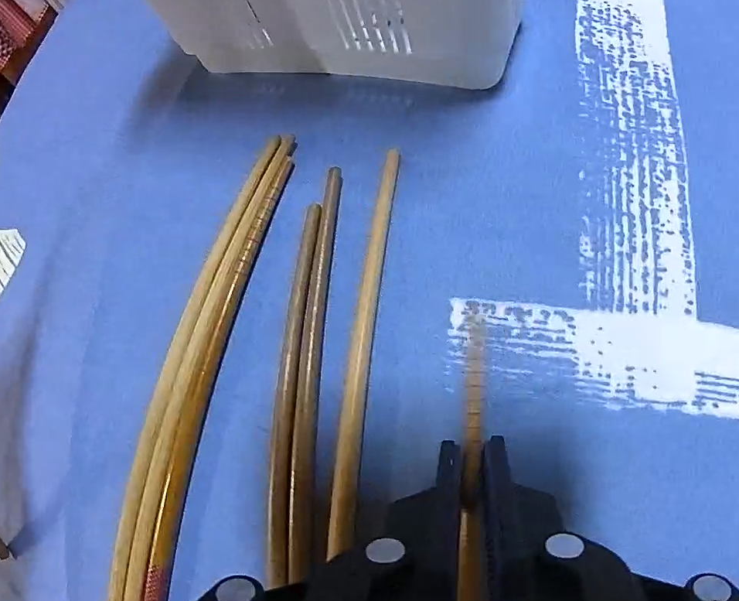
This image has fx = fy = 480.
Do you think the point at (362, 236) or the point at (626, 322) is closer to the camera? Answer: That would be the point at (626, 322).
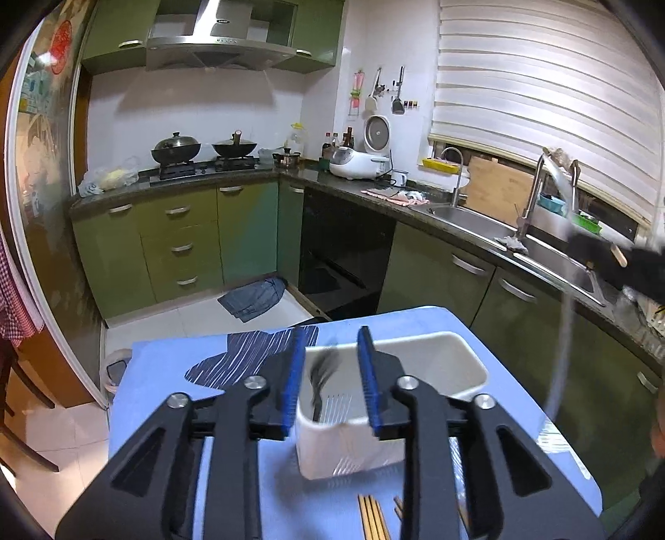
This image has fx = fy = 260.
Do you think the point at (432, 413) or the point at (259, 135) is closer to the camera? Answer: That would be the point at (432, 413).
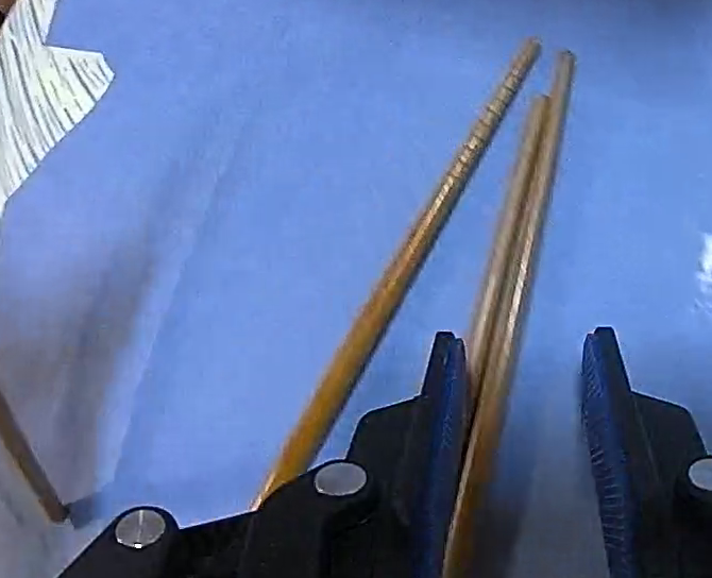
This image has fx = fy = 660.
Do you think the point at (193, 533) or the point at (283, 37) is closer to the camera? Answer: That would be the point at (193, 533).
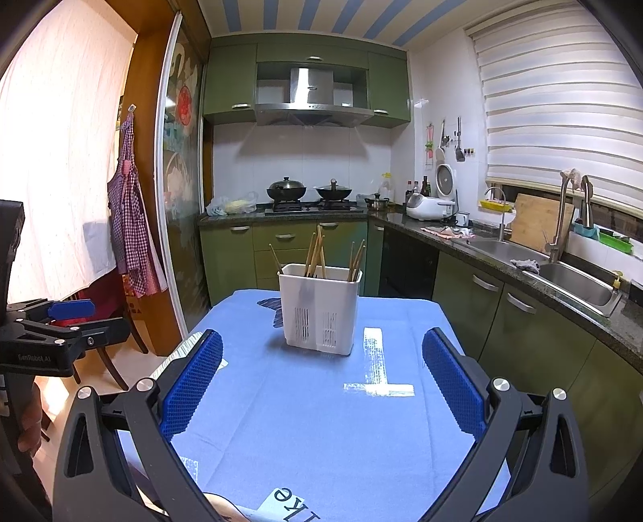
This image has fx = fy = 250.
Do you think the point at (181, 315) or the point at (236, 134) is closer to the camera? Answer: That would be the point at (181, 315).
